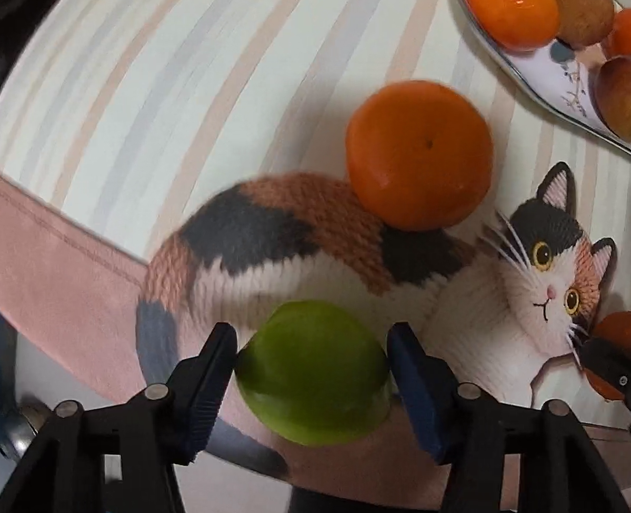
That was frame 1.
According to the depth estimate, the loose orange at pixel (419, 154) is 0.10 m from the camera.
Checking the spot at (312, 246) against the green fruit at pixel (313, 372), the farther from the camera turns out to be the spot at (312, 246).
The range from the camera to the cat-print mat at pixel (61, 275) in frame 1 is 0.14 m.
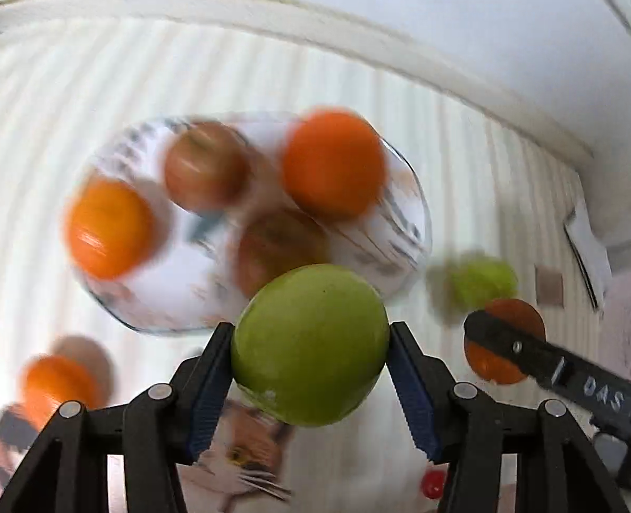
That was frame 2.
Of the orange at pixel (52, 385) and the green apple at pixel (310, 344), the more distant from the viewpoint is the orange.
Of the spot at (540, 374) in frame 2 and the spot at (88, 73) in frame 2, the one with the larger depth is the spot at (88, 73) in frame 2.
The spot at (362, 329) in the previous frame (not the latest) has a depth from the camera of 0.12 m.
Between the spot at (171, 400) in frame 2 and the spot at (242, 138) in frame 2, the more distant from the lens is the spot at (242, 138) in frame 2.
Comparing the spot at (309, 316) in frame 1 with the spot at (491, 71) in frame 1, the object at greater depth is the spot at (491, 71) in frame 1.
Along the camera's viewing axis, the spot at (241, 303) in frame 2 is 0.22 m out.
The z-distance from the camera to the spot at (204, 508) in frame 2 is 0.19 m.
